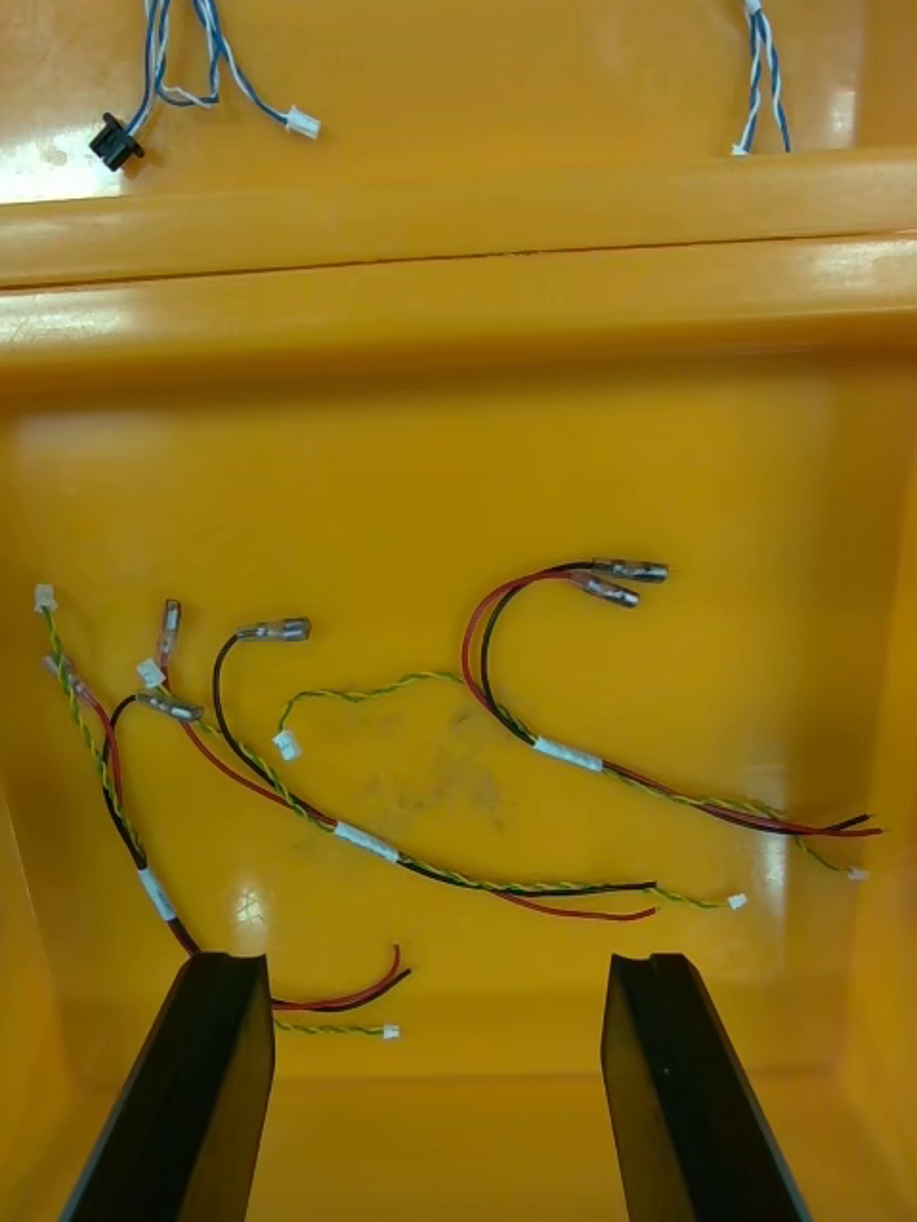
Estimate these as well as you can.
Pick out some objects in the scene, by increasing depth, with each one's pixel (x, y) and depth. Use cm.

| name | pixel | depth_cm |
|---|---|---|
| yellow plastic bin | [522, 300] | 15.2 |
| blue white wire harness | [763, 46] | 19.3 |
| blue white wire harness | [117, 142] | 19.7 |
| red black wire harness | [600, 577] | 23.3 |

